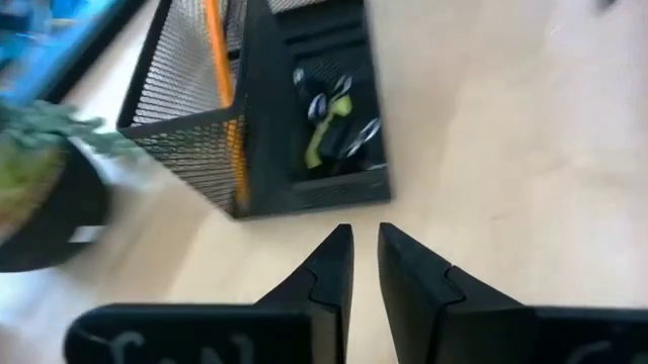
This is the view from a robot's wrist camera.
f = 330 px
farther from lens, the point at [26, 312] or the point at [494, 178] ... point at [26, 312]
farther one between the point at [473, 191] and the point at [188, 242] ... point at [188, 242]
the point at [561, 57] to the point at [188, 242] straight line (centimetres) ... 27.5
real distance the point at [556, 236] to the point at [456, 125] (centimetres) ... 8.5
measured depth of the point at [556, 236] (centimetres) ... 16.4
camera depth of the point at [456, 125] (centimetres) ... 20.9
